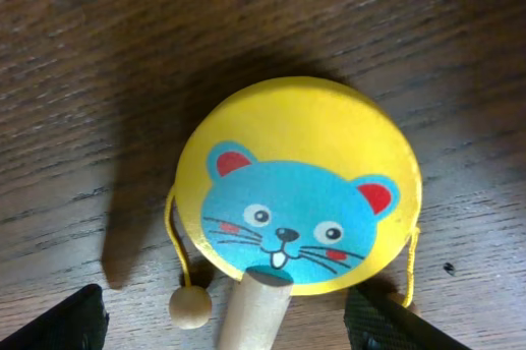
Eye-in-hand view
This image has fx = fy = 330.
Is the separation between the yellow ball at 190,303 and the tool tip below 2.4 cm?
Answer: yes
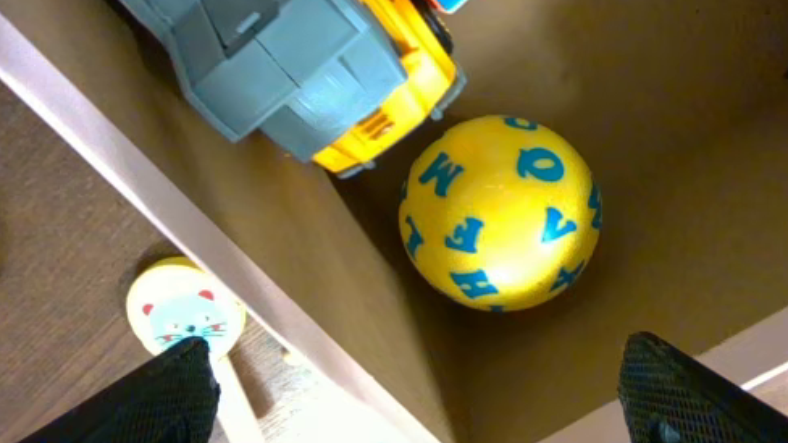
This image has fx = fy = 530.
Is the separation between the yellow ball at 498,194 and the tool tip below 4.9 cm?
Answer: no
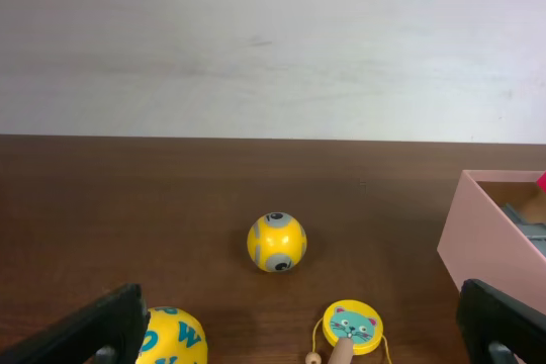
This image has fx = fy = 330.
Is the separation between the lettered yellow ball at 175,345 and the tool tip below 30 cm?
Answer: yes
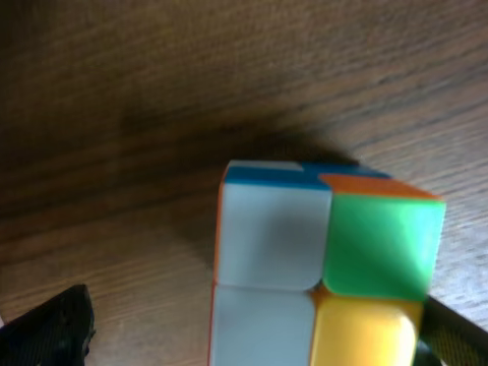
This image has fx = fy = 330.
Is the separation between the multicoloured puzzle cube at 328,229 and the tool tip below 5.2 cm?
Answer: yes
